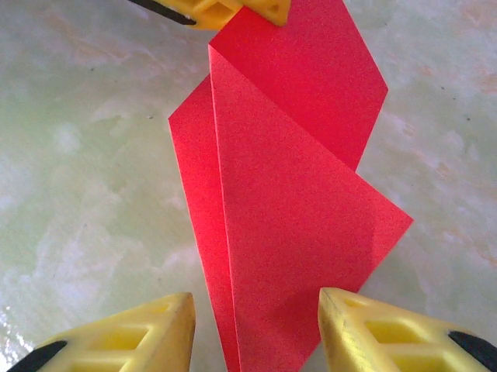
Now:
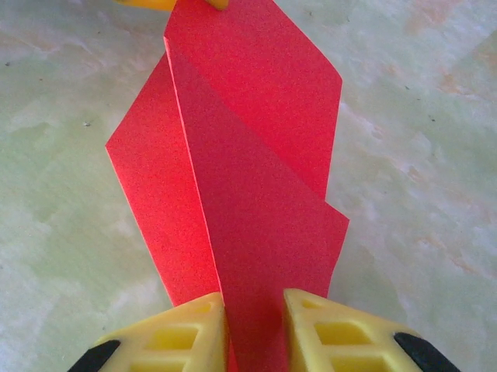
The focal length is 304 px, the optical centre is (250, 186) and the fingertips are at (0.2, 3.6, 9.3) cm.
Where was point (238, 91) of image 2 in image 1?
[283, 91]
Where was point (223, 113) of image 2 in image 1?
[265, 109]
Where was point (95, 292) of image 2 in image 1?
[153, 251]
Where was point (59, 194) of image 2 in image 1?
[127, 172]
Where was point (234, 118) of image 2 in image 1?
[277, 114]
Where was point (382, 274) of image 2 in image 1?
[404, 259]
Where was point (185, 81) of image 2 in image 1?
[227, 82]
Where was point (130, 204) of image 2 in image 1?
[183, 182]
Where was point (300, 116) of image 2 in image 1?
[344, 113]
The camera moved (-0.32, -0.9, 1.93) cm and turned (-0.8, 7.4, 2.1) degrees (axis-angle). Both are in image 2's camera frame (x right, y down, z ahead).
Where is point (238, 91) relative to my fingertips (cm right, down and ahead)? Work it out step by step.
Same point in image 1: (283, 91)
Lens distortion: small
Corrected for the turn = (283, 91) rotated by (0.8, -7.4, -2.1) degrees = (240, 86)
Shift in y = 86 - 91 = -5 px, too small to triangulate
Estimated depth ≈ 13.3 cm
Right of the camera = (x - centre x) · depth / focal length = (238 - 250) · 13.3 / 304 = -0.5 cm
Down from the camera = (y - centre y) · depth / focal length = (91 - 186) · 13.3 / 304 = -4.2 cm
Offset = (right, down, depth) - fingertips = (-0.5, -4.2, 13.3) - (0.2, 3.6, 9.3) = (-0.7, -7.8, 4.0) cm
Would the fingertips close on that exact spot? no
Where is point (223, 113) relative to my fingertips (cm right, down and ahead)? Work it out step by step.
Same point in image 1: (265, 109)
Lens distortion: small
Corrected for the turn = (265, 109) rotated by (0.8, -7.4, -2.1) degrees = (223, 104)
Shift in y = 104 - 113 = -9 px, too small to triangulate
Estimated depth ≈ 10.6 cm
Right of the camera = (x - centre x) · depth / focal length = (223 - 250) · 10.6 / 304 = -0.9 cm
Down from the camera = (y - centre y) · depth / focal length = (113 - 186) · 10.6 / 304 = -2.5 cm
Offset = (right, down, depth) - fingertips = (-0.9, -2.5, 10.6) - (0.2, 3.6, 9.3) = (-1.1, -6.1, 1.3) cm
Would the fingertips close on that exact spot? no
